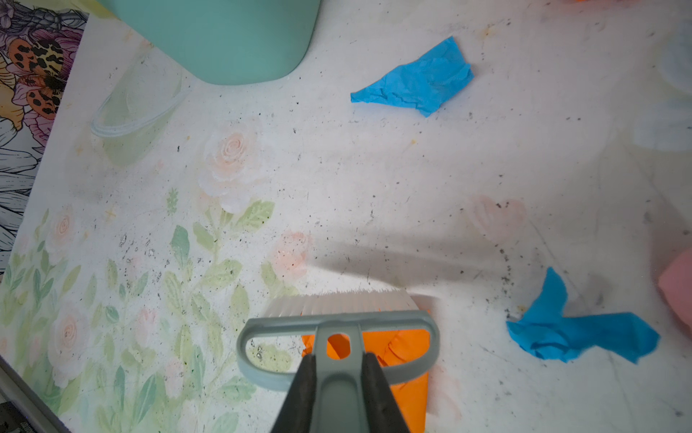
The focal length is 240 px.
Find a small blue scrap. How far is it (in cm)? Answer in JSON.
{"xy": [424, 83], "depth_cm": 20.7}
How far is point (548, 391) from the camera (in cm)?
15.1
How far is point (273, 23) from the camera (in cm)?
22.6
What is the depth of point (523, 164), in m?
0.177
